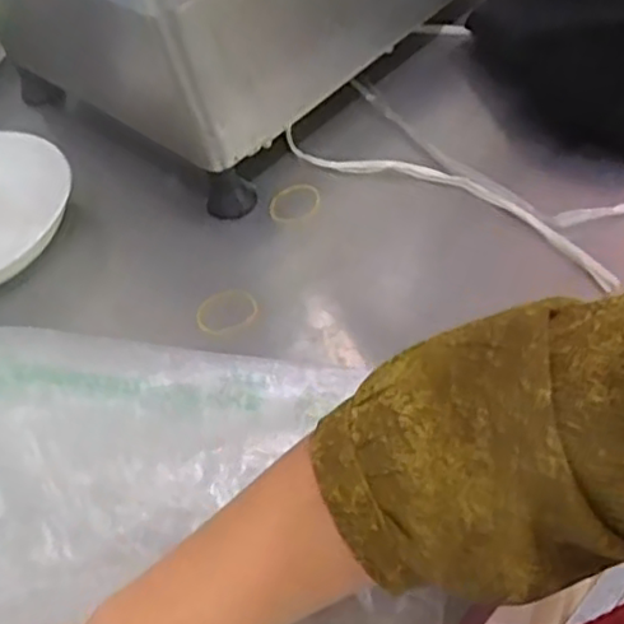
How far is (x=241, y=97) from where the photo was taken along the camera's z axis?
23.65 inches

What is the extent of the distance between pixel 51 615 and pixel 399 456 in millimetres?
236

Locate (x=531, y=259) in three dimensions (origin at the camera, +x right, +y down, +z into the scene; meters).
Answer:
(0.155, -0.037, 0.547)

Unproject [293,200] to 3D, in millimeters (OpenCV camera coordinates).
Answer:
(-14, -87, 634)

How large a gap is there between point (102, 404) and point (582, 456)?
11.49 inches

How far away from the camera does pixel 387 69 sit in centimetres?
71.2

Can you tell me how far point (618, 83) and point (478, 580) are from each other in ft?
1.368

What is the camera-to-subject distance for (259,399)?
467mm

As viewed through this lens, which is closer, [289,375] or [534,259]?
[289,375]

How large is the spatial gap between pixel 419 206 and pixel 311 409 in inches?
8.60

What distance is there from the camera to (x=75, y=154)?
738 millimetres

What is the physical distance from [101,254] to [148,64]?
0.511 ft

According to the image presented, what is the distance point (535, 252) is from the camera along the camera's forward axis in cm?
54.8

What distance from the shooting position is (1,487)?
45.2 centimetres

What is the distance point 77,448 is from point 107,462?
2.0 cm

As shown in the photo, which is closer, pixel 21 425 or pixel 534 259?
pixel 21 425

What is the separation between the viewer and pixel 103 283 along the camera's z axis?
24.40 inches

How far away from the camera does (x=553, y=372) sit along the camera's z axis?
0.974ft

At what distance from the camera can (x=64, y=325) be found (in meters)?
0.589

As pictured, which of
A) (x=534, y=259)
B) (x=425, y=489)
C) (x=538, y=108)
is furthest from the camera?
(x=538, y=108)

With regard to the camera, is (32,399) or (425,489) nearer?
(425,489)

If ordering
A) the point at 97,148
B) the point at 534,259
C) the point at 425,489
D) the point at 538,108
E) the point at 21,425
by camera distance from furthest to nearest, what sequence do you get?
the point at 97,148 → the point at 538,108 → the point at 534,259 → the point at 21,425 → the point at 425,489

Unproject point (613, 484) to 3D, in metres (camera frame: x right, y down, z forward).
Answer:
(0.111, 0.063, 0.276)
